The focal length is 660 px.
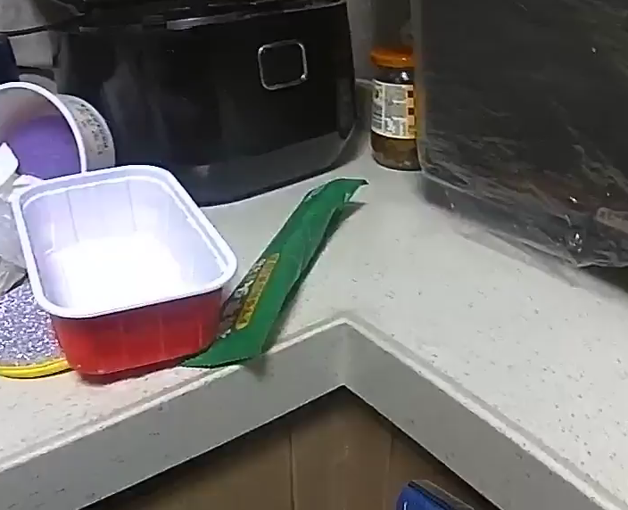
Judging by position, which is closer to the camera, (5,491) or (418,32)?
(5,491)

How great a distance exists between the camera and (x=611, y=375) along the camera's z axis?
36.2cm

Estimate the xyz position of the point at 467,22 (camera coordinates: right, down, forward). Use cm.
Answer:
(11.7, -16.8, 45.5)

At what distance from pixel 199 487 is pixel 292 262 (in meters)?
0.160

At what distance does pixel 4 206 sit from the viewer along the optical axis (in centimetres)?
45.9

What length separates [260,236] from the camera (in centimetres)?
53.5

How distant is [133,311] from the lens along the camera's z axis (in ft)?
1.115

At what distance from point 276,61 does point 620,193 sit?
302mm

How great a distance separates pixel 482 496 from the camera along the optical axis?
365 millimetres

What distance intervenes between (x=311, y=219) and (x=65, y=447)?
9.53 inches

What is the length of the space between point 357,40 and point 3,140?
0.402 m

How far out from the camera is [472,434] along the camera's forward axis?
342 mm

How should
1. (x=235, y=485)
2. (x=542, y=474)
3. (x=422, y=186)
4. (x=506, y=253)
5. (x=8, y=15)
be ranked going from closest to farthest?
(x=542, y=474) < (x=235, y=485) < (x=506, y=253) < (x=422, y=186) < (x=8, y=15)

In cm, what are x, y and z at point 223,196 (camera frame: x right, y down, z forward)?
(-8.0, -5.3, 59.0)

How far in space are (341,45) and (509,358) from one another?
0.347m

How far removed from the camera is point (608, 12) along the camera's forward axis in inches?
13.85

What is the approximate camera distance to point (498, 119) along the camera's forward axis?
46.4 centimetres

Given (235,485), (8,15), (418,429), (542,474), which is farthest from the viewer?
(8,15)

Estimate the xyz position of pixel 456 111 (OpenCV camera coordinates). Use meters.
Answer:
(0.111, -0.110, 0.496)

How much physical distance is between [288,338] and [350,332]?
0.040 meters

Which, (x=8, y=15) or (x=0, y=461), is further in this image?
(x=8, y=15)

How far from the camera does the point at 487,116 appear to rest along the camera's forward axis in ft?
1.548
